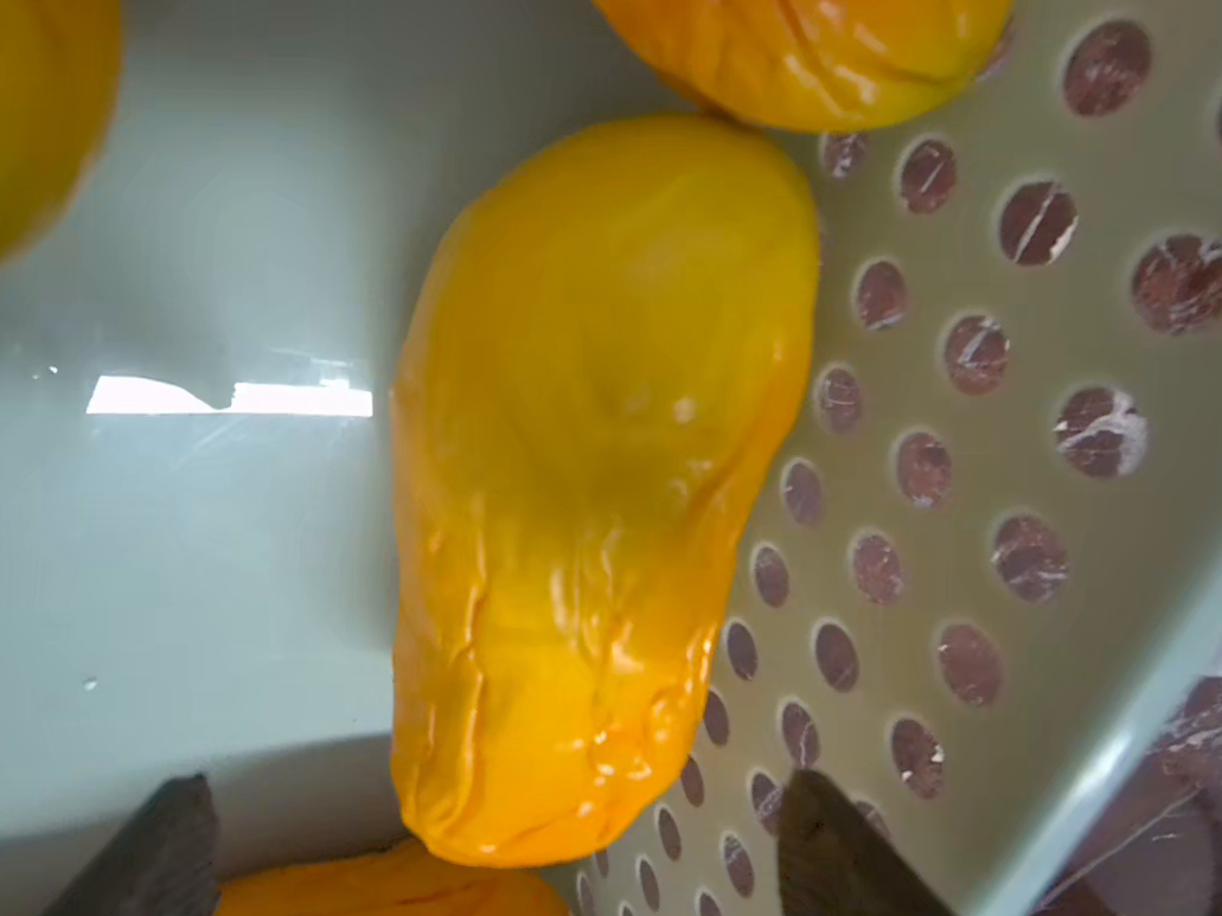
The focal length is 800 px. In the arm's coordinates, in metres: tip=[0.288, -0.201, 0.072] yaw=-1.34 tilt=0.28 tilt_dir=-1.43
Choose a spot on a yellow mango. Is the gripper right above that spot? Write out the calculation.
Yellow mango: at (611, 327)
Spot straight below the gripper: (462, 712)
Gap right in the image ≈ 0.018 m
Gap up in the image ≈ 0.050 m
Image right, in the arm's axes = (cos(yaw), sin(yaw)) = (cos(-1.34), sin(-1.34)) = (0.229, -0.973)
Image up, in the arm's axes = (-sin(yaw), cos(yaw)) = (0.973, 0.229)
Move = gap right · image right + gap up · image up = 0.018 · (0.229, -0.973) + 0.050 · (0.973, 0.229) = (0.053, -0.006) m
New position = tip + move = (0.288, -0.201) + (0.053, -0.006) = (0.341, -0.207) m
Distance to move = √(0.053² + (-0.006)²) = 0.053 m
Lined up (within 0.02 m)? 0.053 ≥ 0.02, so no
